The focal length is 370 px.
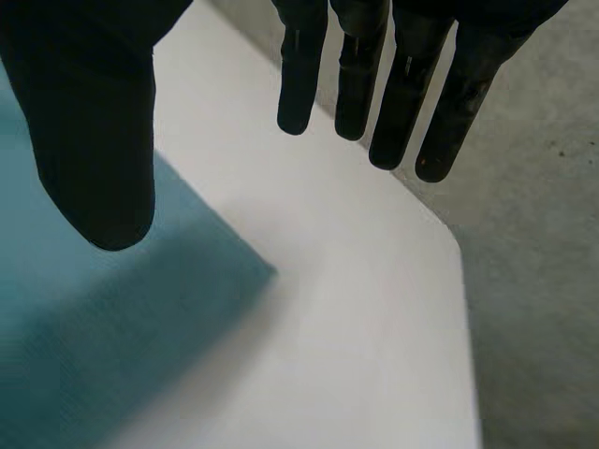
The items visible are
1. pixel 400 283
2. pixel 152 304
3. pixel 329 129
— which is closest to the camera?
pixel 152 304

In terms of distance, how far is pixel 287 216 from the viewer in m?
0.36

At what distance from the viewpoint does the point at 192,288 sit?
0.23 metres

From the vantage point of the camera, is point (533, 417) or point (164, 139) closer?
point (164, 139)

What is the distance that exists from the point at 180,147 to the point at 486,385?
2.769 ft

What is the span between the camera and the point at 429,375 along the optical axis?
344 millimetres

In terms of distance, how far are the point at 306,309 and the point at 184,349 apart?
0.362 feet

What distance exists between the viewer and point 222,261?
25.4 centimetres

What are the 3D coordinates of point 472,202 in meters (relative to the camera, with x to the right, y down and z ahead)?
(0.313, -0.034, 0.654)

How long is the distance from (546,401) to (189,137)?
2.945 ft

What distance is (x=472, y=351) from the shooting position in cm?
79.5

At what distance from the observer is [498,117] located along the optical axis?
1.917 feet

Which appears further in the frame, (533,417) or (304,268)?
(533,417)

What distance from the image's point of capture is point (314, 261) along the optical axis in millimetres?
334

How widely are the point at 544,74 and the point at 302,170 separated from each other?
405 millimetres

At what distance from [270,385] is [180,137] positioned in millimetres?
226

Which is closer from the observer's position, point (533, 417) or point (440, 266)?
point (440, 266)

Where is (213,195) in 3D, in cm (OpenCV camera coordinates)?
(-6.9, -2.2, 31.1)

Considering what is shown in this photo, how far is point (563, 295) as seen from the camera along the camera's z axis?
66.9cm

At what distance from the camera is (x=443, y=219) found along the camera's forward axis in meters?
0.68

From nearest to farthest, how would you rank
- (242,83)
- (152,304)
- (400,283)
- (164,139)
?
(152,304) < (164,139) < (400,283) < (242,83)

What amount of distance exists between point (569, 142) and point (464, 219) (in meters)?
0.20

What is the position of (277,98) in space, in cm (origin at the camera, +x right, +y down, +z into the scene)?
(-2.8, -18.4, 55.3)
